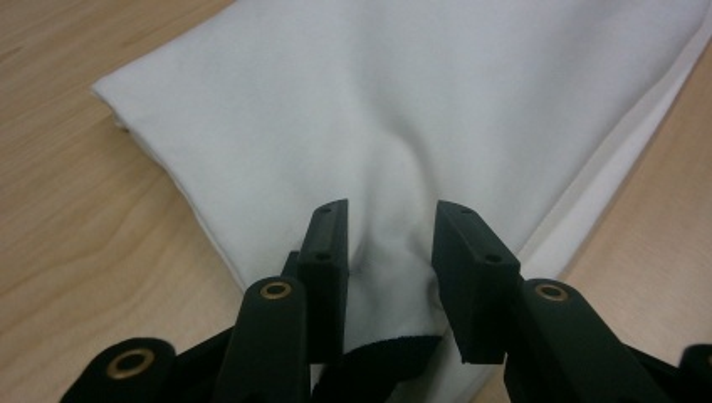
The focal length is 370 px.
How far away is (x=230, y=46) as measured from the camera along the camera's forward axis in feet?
0.57

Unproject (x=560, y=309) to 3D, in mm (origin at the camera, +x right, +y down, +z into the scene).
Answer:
(35, 19, 63)

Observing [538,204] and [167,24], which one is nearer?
[538,204]

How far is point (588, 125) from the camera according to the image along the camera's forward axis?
0.12 metres

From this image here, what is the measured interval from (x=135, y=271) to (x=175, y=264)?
14mm

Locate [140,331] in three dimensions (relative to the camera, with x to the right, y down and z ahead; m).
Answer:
(-0.066, 0.040, 0.111)

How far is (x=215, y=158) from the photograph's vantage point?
136 mm

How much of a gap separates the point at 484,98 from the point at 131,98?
151 millimetres

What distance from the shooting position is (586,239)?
0.379 feet

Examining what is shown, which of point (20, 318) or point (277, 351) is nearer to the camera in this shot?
point (277, 351)

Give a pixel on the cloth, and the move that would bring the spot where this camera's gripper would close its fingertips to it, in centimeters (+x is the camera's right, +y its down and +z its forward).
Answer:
(403,126), offset (0.8, -3.5, 2.2)

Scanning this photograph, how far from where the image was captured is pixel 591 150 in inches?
4.53

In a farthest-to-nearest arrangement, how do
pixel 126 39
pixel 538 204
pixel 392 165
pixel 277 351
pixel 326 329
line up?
pixel 126 39 > pixel 392 165 > pixel 538 204 > pixel 326 329 > pixel 277 351

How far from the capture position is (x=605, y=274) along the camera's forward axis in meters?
0.11

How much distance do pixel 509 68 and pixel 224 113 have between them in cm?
12.3

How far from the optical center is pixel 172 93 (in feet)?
0.53

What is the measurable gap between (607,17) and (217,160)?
18.3 centimetres

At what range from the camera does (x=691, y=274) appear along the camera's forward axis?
106 mm
